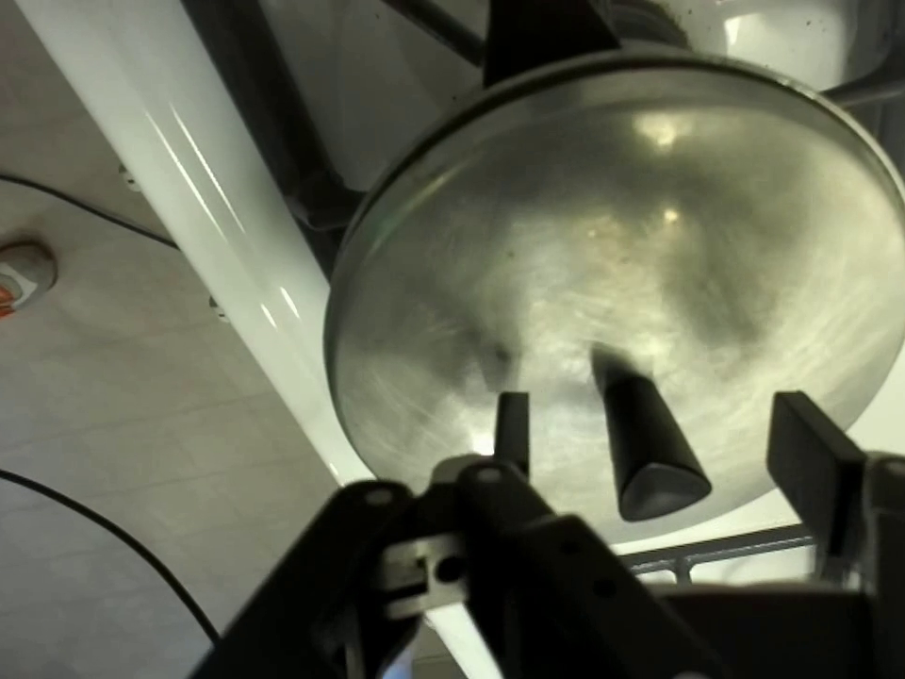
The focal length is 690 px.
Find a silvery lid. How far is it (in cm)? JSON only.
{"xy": [621, 246], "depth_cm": 14.1}
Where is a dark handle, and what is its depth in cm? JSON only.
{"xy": [546, 39], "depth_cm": 14.9}
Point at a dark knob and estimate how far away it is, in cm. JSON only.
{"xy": [645, 454], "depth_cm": 14.6}
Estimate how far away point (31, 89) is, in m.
1.136
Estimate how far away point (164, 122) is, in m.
0.227
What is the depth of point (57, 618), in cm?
218.4
